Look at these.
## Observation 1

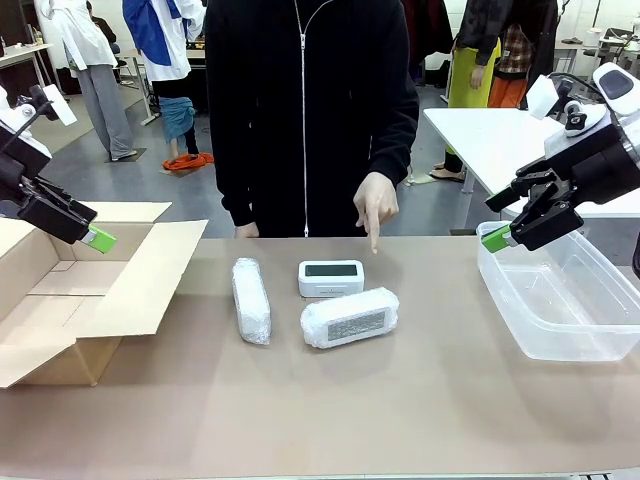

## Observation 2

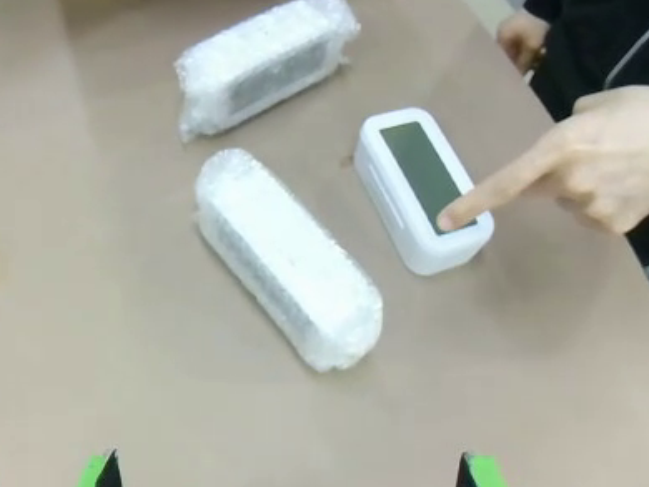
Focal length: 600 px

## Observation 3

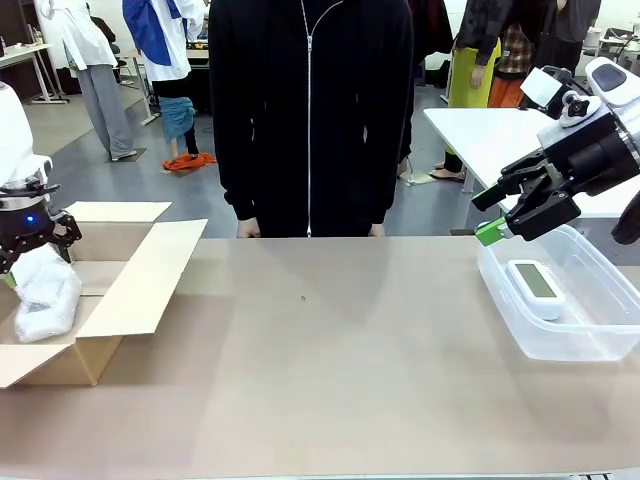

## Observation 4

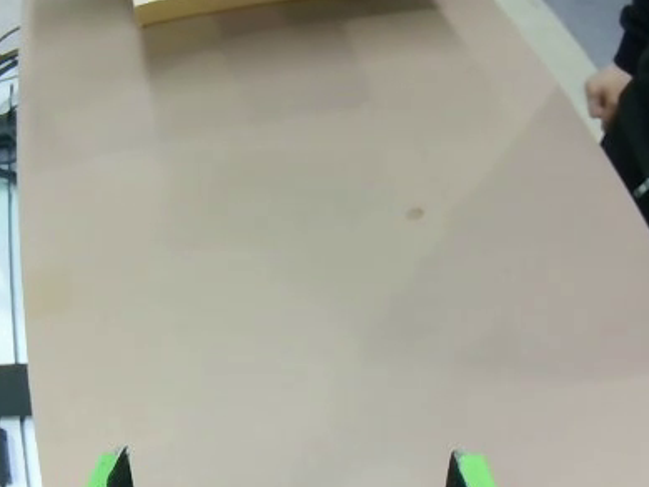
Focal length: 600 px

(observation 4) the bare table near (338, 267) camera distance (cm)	51
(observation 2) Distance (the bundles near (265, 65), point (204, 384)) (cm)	27
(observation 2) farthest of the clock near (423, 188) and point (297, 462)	clock near (423, 188)
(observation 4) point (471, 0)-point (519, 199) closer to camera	point (519, 199)
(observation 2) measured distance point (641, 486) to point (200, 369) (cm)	39
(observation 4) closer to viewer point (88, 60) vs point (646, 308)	point (646, 308)
